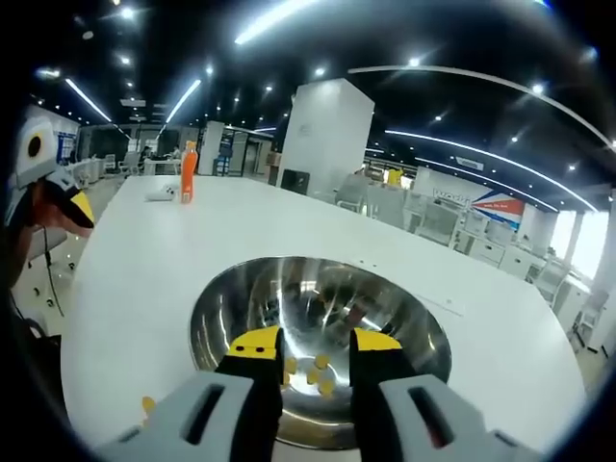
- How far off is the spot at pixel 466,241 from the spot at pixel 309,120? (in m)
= 2.87
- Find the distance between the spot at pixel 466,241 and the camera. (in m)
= 1.77
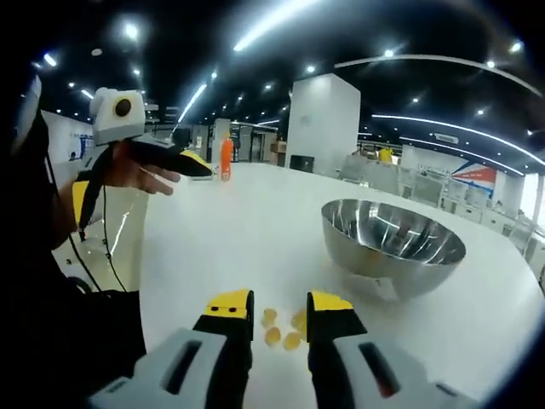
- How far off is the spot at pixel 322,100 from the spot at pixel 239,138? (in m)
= 3.76
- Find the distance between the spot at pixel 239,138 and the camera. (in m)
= 5.84
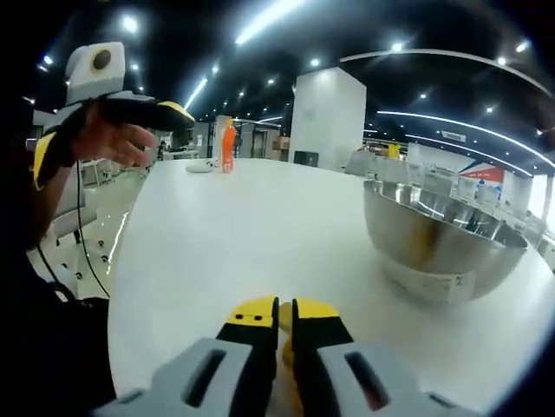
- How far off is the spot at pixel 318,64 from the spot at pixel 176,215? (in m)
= 3.66
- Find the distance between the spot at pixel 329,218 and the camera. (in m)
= 0.33
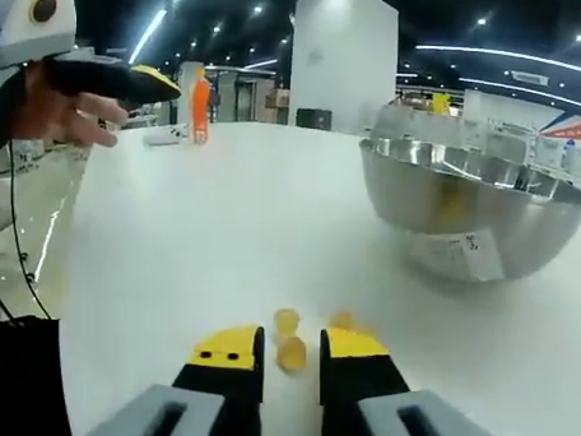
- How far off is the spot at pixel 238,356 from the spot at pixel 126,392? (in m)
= 0.06
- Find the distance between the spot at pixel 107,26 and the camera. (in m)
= 3.20
